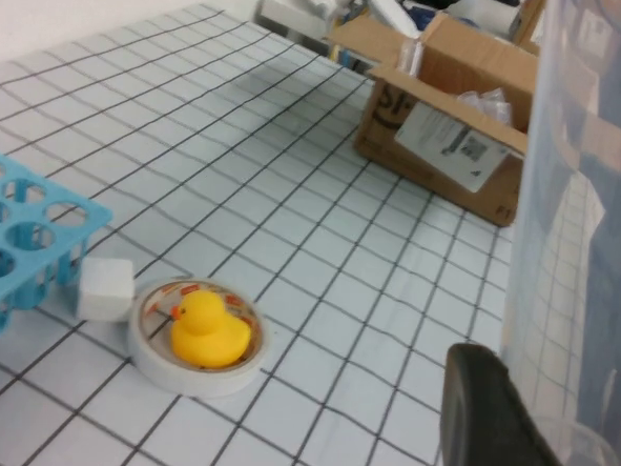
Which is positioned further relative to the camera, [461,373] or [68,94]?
[68,94]

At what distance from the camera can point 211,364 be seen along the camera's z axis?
404 millimetres

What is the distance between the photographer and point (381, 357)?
474 millimetres

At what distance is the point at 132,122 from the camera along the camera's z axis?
2.117 feet

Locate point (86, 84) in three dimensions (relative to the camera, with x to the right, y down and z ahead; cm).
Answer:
(-23.7, -15.7, 68.3)

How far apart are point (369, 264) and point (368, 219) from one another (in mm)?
77

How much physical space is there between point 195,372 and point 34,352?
0.097 metres

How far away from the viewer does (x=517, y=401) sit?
0.091 meters

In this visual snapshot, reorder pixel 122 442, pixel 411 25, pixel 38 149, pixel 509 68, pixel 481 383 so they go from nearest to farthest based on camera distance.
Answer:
1. pixel 481 383
2. pixel 122 442
3. pixel 38 149
4. pixel 509 68
5. pixel 411 25

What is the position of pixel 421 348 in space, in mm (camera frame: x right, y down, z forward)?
(86, 90, 496)

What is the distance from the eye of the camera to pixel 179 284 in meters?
0.449

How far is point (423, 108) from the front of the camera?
0.662 meters

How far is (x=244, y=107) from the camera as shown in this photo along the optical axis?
2.477 feet

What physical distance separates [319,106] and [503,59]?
0.240 meters

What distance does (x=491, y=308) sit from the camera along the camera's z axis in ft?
1.866

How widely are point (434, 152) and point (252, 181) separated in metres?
0.198

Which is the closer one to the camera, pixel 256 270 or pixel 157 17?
pixel 256 270
